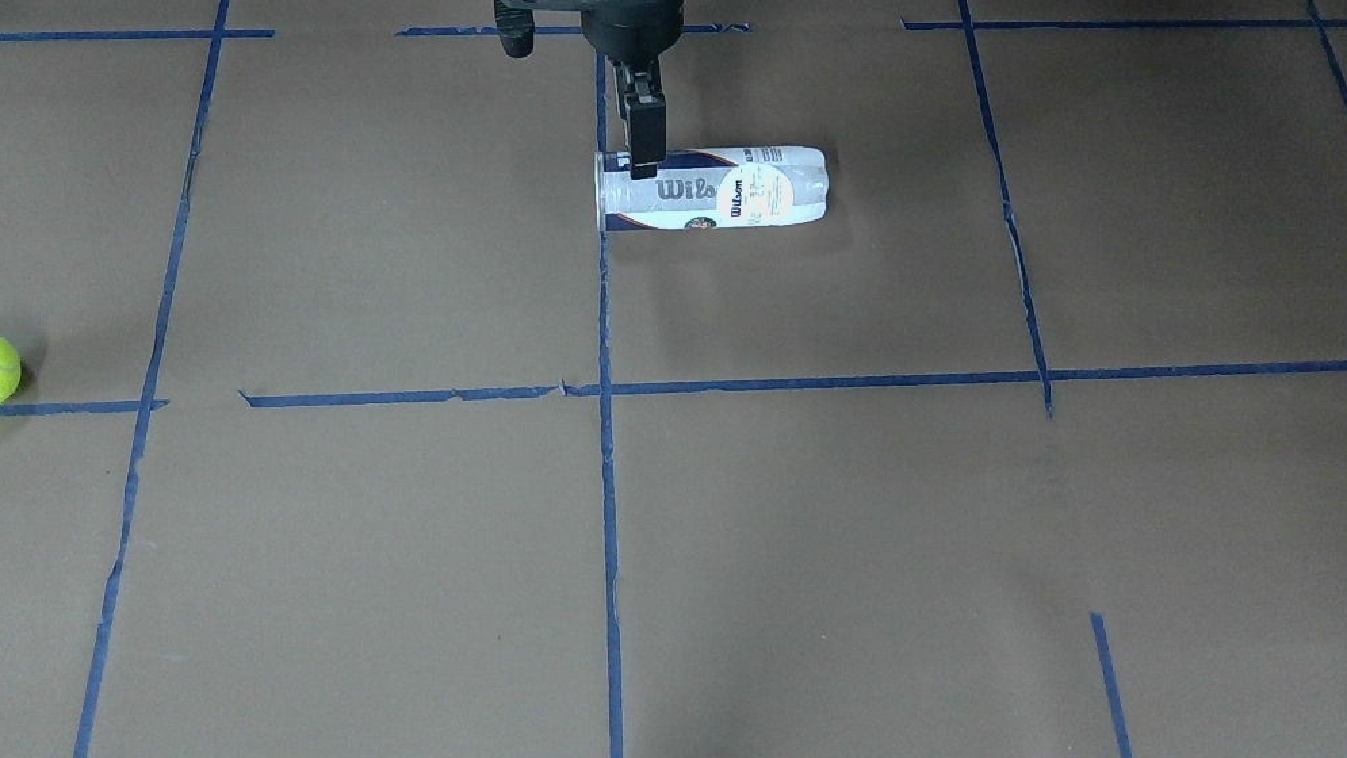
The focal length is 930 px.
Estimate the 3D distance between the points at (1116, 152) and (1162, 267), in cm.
13.1
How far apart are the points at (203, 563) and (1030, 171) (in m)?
0.840
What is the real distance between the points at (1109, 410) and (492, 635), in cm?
57.4
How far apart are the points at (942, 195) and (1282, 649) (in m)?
0.479
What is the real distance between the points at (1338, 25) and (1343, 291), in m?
0.338
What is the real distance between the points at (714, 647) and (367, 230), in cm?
49.0
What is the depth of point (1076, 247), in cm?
91.7
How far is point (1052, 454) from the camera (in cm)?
83.0
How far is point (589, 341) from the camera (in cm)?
84.9
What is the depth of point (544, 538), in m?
0.781
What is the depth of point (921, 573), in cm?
78.0
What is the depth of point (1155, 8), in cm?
104.6
